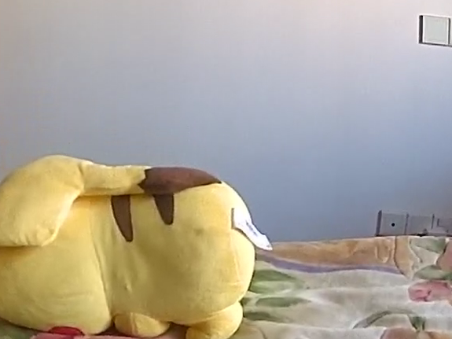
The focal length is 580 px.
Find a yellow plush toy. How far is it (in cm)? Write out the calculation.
Pixel: (90, 248)
Edge pixels: (75, 327), (79, 160)
Size in pixels = sqrt((79 - 75)^2 + (327 - 160)^2) = 167 px
Physical size: about 21.2 cm
Depth = focal length * physical size / size in pixels = 580 * 21.2 / 167 = 73.6 cm
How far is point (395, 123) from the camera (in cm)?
153.3
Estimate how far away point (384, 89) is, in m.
1.50
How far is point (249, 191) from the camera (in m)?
1.68
